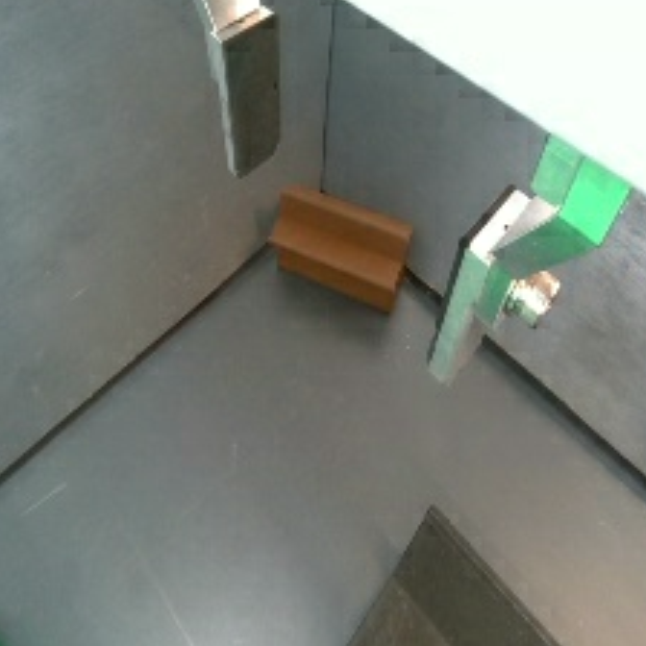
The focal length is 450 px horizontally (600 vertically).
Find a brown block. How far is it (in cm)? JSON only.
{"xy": [356, 249], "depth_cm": 34.2}
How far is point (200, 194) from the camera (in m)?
0.348
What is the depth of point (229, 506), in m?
0.288
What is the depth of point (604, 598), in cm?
26.2
